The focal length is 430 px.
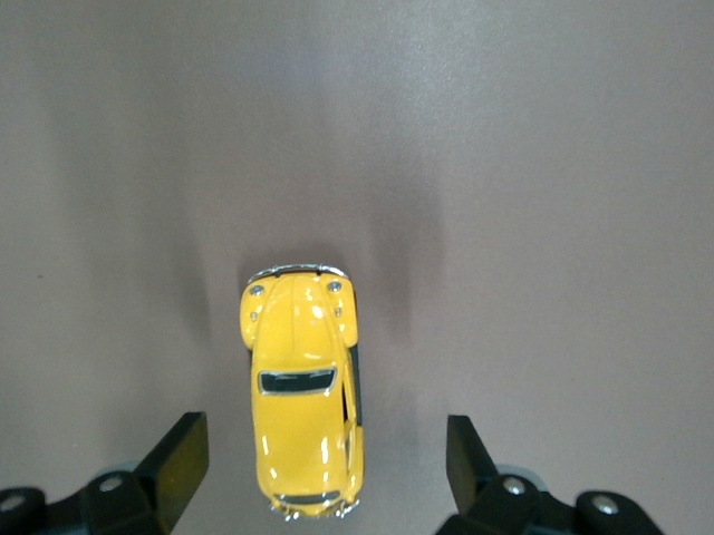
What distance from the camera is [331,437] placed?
0.533 feet

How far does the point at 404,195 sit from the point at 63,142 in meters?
0.141

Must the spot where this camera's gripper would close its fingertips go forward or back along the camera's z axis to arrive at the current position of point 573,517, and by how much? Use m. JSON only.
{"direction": "back", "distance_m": 0.064}

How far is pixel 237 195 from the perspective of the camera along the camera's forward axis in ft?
0.587

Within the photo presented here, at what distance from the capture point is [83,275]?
182mm

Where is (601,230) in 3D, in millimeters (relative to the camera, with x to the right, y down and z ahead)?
(104, -17, 185)

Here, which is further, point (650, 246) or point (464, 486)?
point (650, 246)

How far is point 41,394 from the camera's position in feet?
0.622

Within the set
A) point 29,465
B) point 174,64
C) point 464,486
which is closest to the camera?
point 464,486

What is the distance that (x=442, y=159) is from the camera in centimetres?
17.9

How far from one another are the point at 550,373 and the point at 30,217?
0.768 feet

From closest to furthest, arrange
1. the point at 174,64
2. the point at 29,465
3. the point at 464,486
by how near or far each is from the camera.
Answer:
the point at 464,486 < the point at 174,64 < the point at 29,465

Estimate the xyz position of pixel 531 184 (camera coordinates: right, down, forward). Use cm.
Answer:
(7.2, -3.6, 18.1)

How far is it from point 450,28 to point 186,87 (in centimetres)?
10.8

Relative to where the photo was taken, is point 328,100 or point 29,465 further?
point 29,465

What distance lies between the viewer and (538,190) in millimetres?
181

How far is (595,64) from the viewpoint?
0.174m

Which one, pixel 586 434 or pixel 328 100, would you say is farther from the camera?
pixel 586 434

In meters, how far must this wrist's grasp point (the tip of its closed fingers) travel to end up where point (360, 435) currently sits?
0.026

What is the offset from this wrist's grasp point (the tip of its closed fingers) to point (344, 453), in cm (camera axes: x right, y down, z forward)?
(0.5, 1.1, 0.2)

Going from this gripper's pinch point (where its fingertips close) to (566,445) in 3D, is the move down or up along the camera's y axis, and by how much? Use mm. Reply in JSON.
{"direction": "down", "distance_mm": 23}

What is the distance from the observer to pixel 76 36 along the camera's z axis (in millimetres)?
168

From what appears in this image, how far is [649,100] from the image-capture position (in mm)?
177

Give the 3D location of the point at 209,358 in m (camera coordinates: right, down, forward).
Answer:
(-0.066, 0.039, 0.190)

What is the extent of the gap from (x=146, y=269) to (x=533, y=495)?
164 millimetres

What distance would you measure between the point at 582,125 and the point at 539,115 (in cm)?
1.9

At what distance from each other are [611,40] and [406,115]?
0.088m
